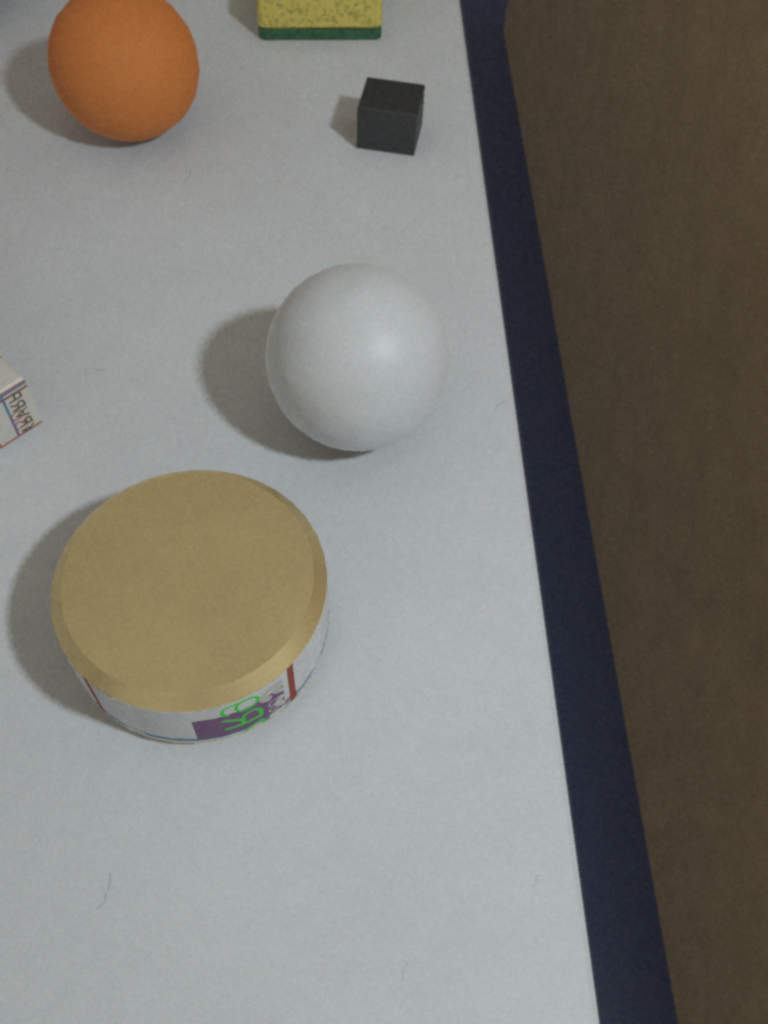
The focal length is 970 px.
the block @ (390, 116) grip opening:
3.0 centimeters.
the can @ (193, 605) width:
8.4 centimeters.
the can @ (193, 605) to the block @ (390, 116) straight line:
27.0 centimeters.
the block @ (390, 116) depth from viewpoint:
44.8 centimeters.
